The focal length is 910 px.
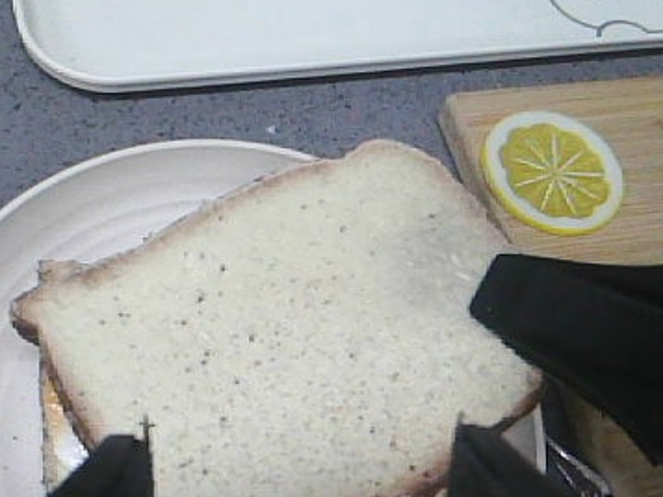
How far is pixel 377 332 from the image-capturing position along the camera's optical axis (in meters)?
0.257

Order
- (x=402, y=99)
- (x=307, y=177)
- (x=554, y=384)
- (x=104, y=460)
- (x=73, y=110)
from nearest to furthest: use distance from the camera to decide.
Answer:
1. (x=104, y=460)
2. (x=307, y=177)
3. (x=554, y=384)
4. (x=73, y=110)
5. (x=402, y=99)

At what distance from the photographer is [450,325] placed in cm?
26.4

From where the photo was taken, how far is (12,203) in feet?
0.958

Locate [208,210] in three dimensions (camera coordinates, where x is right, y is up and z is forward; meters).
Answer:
(-0.037, 0.011, 0.271)

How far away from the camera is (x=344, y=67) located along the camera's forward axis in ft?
1.260

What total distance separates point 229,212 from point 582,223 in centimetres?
15.2

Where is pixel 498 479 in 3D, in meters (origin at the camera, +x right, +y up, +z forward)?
(0.019, -0.026, 0.101)

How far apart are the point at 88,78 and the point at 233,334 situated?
144 millimetres

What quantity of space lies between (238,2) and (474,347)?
20.8 cm

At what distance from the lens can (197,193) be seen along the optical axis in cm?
32.8

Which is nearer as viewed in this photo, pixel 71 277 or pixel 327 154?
pixel 71 277

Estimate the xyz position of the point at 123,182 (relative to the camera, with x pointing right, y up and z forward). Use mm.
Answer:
(-73, 23, 316)

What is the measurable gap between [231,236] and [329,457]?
0.231 feet

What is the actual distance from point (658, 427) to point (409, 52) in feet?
0.706

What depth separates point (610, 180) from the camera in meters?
0.369

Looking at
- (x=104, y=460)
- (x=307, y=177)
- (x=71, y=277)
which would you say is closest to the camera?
(x=104, y=460)

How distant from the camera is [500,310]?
0.862 feet

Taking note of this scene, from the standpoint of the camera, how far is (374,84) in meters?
0.394

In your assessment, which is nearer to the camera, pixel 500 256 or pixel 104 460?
pixel 104 460

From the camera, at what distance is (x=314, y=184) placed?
276 millimetres

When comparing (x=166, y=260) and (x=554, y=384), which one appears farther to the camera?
(x=554, y=384)

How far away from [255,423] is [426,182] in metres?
0.093
